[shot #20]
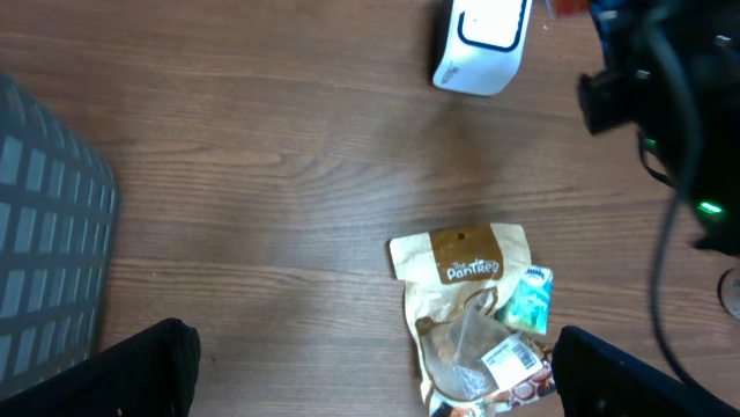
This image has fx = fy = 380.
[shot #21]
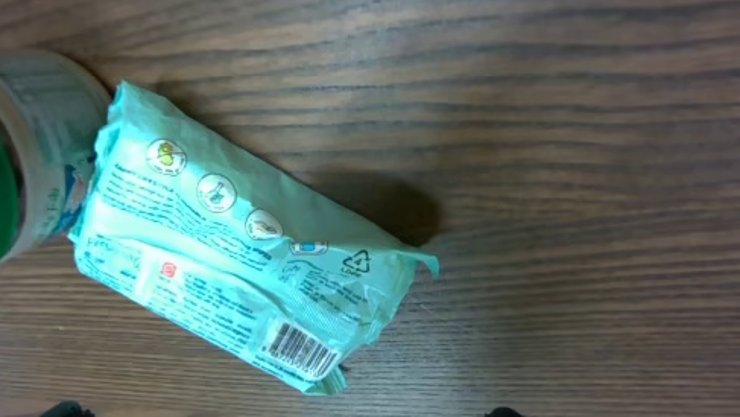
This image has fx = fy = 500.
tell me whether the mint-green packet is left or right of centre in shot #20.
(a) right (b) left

(a)

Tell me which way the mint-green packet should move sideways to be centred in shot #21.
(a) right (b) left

(a)

